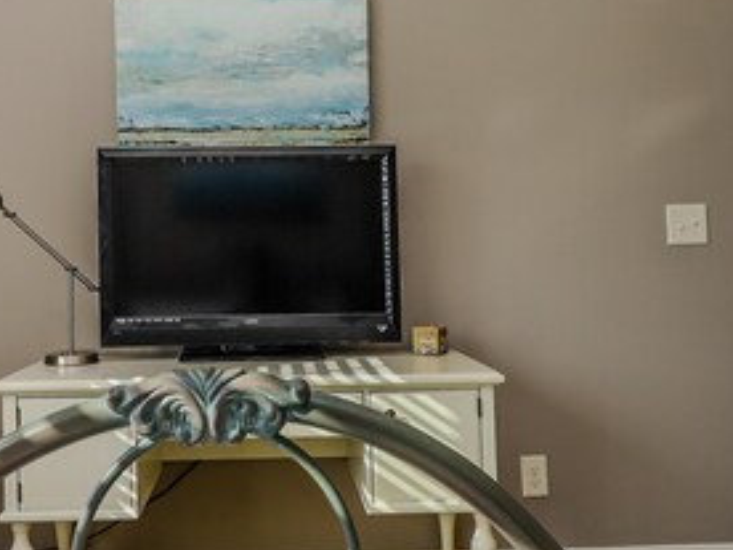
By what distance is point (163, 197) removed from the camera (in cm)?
227

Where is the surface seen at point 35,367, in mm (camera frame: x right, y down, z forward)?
(-934, 262, 2151)

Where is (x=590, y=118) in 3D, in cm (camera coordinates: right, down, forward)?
(67, -48, 266)

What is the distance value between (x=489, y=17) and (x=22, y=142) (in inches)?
59.0

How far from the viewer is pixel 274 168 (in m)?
2.32

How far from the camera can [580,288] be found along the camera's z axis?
8.66 ft

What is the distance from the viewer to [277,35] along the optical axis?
2.45 m

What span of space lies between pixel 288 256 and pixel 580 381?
39.5 inches

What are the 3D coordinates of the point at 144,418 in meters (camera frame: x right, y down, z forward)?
(-0.14, 0.09, 0.49)

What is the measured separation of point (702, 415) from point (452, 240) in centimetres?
95

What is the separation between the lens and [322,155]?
2.34 meters

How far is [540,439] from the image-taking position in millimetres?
2602

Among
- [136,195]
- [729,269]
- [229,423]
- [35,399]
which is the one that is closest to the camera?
[229,423]

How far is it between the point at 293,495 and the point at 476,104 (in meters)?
1.33

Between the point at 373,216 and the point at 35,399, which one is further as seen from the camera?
the point at 373,216

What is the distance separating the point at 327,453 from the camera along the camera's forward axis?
96.0 inches

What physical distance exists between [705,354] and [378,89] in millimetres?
1306

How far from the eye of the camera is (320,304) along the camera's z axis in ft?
7.68

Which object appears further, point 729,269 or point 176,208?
point 729,269

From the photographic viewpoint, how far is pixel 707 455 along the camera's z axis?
8.86 feet

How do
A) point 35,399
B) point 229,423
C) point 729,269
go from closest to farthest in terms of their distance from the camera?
point 229,423, point 35,399, point 729,269

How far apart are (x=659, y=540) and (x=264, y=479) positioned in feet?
4.07
